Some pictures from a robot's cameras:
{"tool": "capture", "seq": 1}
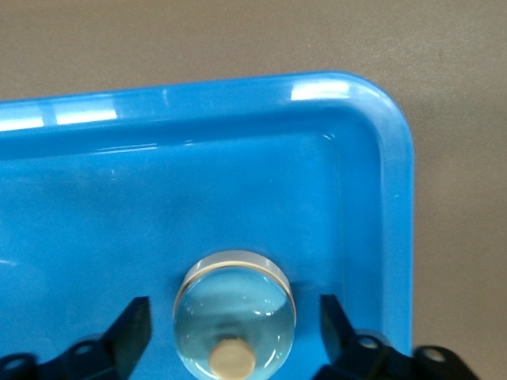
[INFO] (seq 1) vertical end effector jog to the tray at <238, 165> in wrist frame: 73 mm up
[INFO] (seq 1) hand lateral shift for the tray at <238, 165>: 3 mm to the right
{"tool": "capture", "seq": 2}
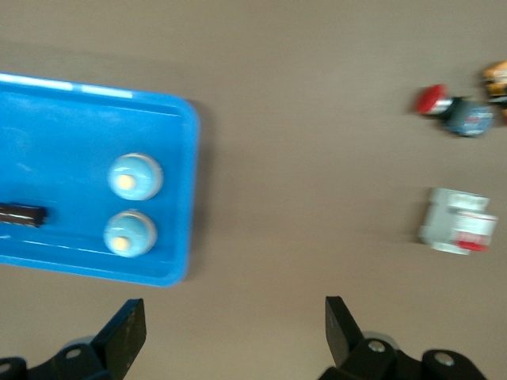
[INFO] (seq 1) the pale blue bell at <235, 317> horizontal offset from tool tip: 2 mm to the right
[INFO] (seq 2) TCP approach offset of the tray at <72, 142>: 269 mm
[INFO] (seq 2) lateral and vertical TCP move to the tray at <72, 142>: 238 mm to the left; 96 mm up
